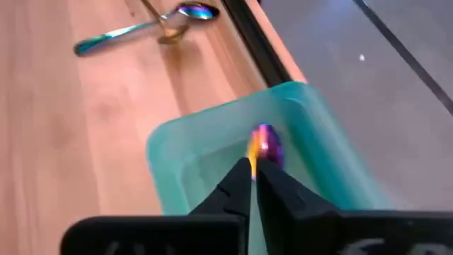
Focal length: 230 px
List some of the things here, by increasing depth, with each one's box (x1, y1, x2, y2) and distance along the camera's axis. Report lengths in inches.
1. teal plastic container: [147, 82, 388, 254]; 8.4 in
2. gold spoon: [141, 0, 189, 45]; 10.9 in
3. iridescent blue spoon: [74, 1, 219, 56]; 11.0 in

